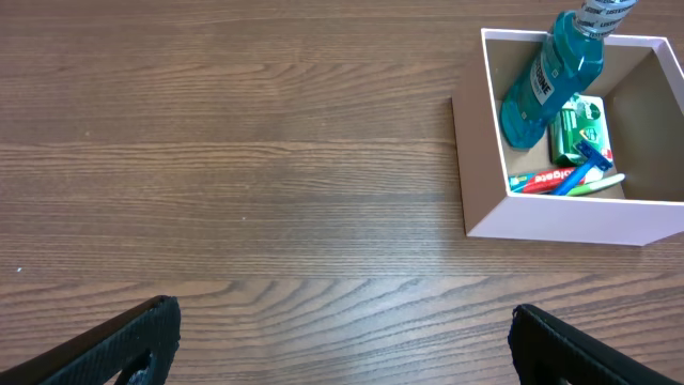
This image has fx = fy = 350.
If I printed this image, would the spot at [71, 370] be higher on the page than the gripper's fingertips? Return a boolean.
False.
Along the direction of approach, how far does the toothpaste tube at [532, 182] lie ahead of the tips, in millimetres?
About 265 mm.
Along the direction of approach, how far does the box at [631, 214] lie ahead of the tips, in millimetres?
About 176 mm.
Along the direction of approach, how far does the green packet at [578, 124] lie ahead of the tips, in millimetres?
About 310 mm.
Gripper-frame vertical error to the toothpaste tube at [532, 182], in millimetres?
The gripper's vertical error to the toothpaste tube at [532, 182], expressed in its own frame, is 79 mm down.
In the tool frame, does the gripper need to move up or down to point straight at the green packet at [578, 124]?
In the end effector's frame, the vertical direction toward the green packet at [578, 124] is down.
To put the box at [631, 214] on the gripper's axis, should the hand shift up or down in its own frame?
For pointing at the box at [631, 214], the required vertical shift in the tool frame is down.
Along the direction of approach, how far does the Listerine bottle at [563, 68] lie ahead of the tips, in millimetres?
About 250 mm.
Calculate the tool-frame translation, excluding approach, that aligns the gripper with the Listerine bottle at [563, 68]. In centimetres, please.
The gripper should go 19.4 cm to the right and 3.7 cm up.
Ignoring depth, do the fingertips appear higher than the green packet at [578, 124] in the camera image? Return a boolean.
False.
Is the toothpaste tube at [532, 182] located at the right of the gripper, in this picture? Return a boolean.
True
